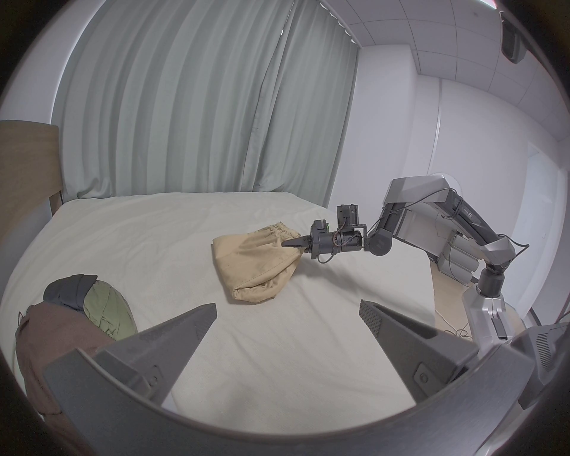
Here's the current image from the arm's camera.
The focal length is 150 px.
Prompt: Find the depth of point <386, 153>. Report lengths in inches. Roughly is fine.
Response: The photo places point <386, 153> at a depth of 67 in.

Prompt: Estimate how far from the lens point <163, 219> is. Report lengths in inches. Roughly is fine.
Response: The camera sees point <163, 219> at a depth of 22 in.

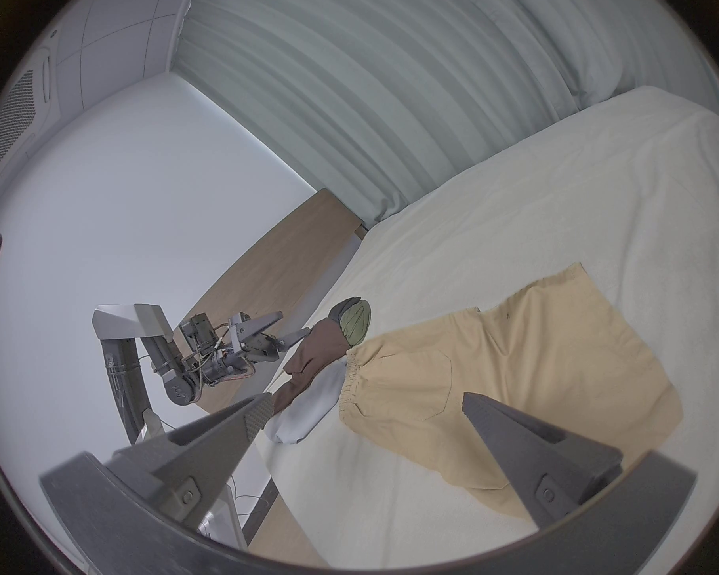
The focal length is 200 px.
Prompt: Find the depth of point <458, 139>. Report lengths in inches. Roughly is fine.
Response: The photo places point <458, 139> at a depth of 34 in.

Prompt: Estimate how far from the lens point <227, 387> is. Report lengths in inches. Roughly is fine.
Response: The camera sees point <227, 387> at a depth of 31 in.

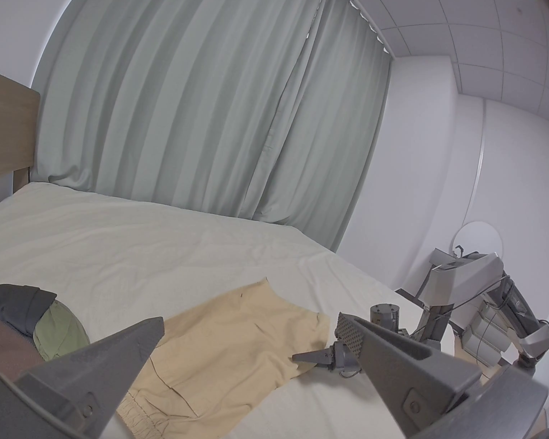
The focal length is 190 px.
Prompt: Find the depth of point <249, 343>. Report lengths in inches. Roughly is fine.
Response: The photo places point <249, 343> at a depth of 12 in.

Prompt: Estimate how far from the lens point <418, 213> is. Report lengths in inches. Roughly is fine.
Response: The camera sees point <418, 213> at a depth of 72 in.

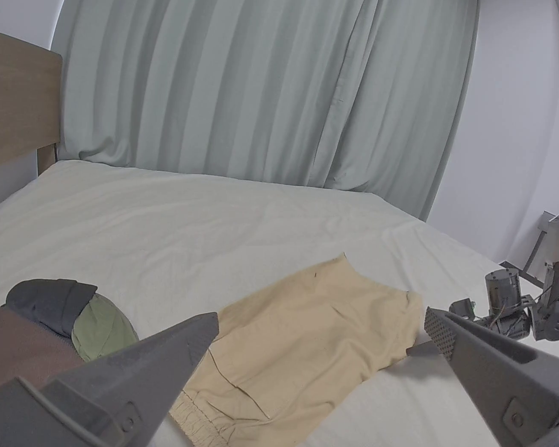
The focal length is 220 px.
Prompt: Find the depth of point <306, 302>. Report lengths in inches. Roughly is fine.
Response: The photo places point <306, 302> at a depth of 16 in.

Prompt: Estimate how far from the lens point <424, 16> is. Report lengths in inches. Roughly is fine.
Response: The camera sees point <424, 16> at a depth of 38 in.

